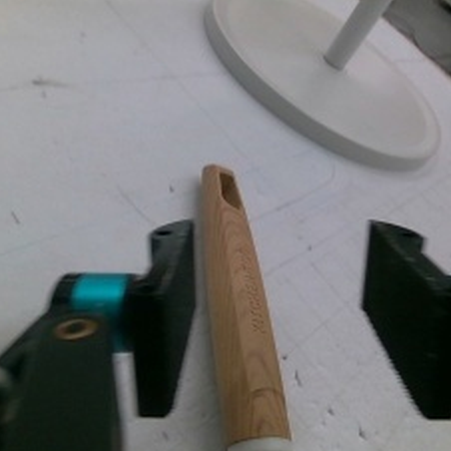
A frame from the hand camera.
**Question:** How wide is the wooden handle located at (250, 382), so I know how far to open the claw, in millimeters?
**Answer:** 19

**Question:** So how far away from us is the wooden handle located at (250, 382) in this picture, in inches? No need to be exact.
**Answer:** 5

